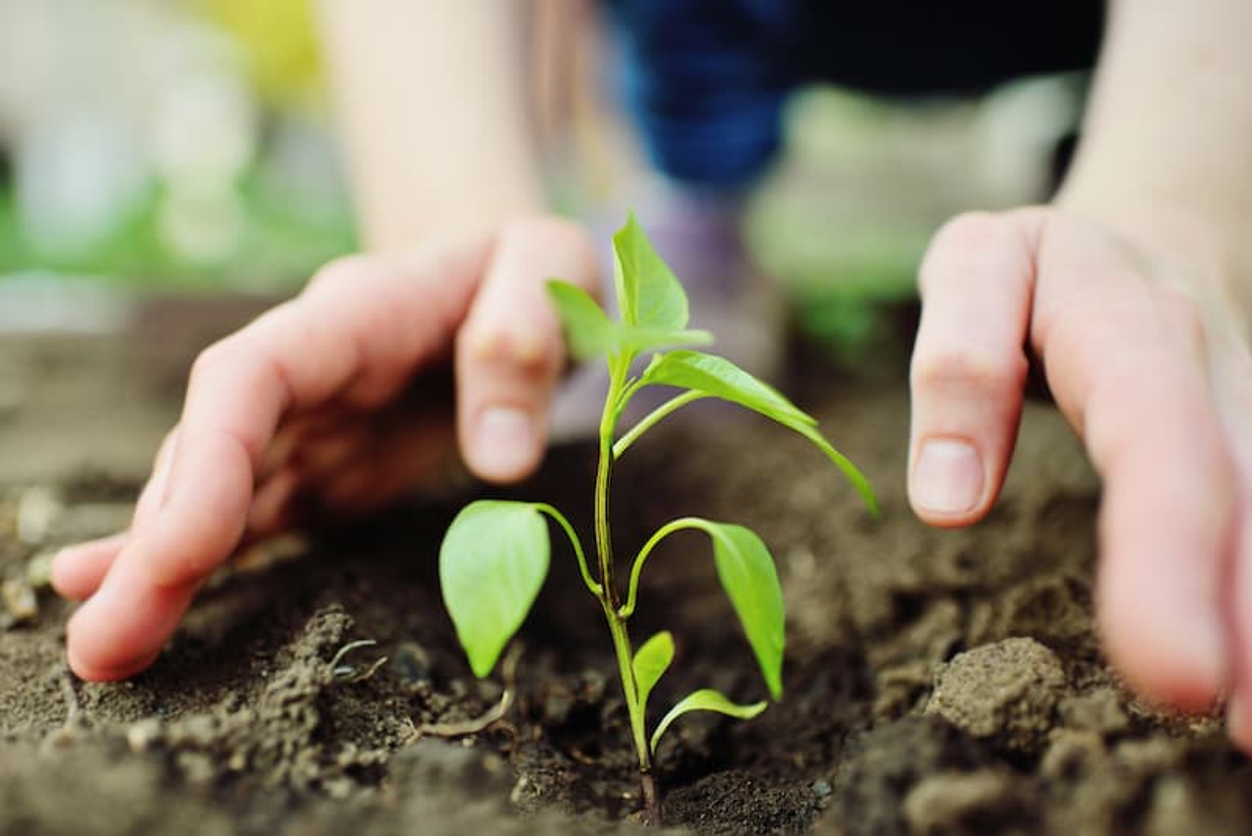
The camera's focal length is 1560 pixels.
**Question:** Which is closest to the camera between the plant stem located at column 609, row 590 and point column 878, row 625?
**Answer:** The plant stem located at column 609, row 590.

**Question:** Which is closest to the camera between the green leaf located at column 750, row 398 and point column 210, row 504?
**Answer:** The green leaf located at column 750, row 398.

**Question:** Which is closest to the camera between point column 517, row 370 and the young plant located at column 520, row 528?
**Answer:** The young plant located at column 520, row 528.

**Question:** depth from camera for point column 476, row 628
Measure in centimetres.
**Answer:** 29.4 cm.

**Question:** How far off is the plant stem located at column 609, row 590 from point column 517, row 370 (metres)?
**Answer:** 0.113 m.

